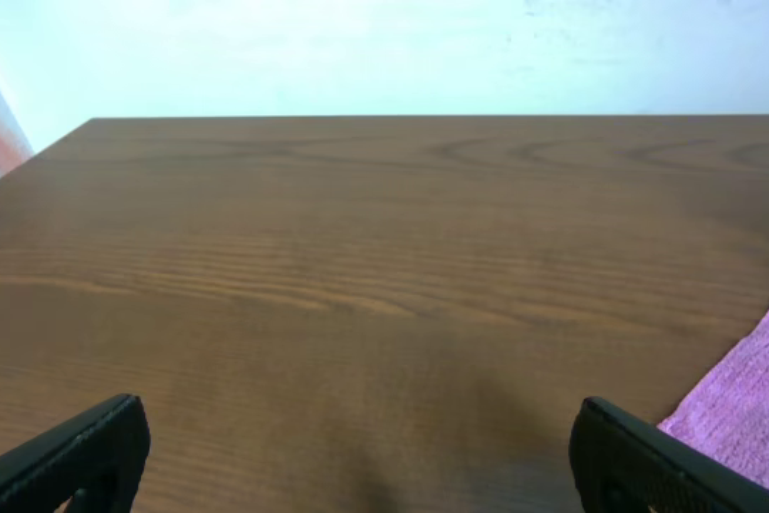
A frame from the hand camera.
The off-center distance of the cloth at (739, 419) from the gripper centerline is 21 cm to the right.
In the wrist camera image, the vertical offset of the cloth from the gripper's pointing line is 11 cm down.
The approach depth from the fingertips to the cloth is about 11 cm.
